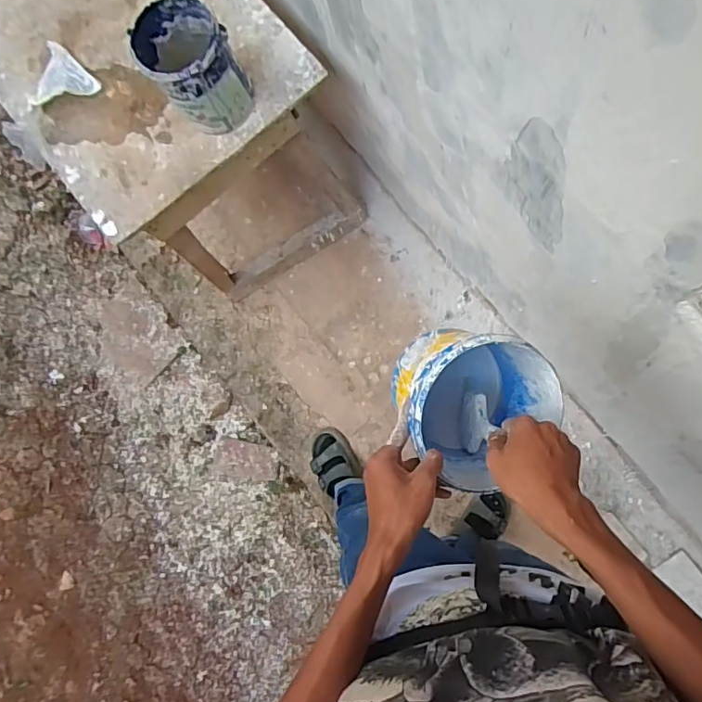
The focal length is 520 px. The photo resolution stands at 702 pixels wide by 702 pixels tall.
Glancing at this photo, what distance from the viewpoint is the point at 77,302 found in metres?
1.87

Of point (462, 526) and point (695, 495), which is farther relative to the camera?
point (462, 526)

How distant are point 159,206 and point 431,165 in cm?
55.1

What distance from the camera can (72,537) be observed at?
1.69 metres

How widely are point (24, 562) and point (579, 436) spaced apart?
170.7cm

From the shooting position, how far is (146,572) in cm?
161.1

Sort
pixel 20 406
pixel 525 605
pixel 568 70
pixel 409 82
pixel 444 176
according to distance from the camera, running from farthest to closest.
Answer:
pixel 20 406, pixel 444 176, pixel 409 82, pixel 568 70, pixel 525 605

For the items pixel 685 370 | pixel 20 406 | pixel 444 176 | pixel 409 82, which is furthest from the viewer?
pixel 20 406

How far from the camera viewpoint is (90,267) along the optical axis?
6.235 feet

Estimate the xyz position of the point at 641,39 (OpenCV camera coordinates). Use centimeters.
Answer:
(25.4, -26.7, 44.5)

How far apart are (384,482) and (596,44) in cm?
46.1

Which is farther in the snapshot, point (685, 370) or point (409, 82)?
point (409, 82)

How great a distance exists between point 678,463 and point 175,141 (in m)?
1.21

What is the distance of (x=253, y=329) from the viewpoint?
1.61 metres

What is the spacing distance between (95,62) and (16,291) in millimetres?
986

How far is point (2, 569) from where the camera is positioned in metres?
1.74

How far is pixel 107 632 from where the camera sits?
62.98 inches

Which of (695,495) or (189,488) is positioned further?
(189,488)

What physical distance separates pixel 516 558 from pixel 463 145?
696mm

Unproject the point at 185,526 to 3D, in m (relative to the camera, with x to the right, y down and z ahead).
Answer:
(-0.486, 0.541, 1.617)

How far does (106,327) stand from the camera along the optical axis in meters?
1.82

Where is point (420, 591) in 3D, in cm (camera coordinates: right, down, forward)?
(6.7, 22.6, 46.4)

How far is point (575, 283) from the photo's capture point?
86.4cm
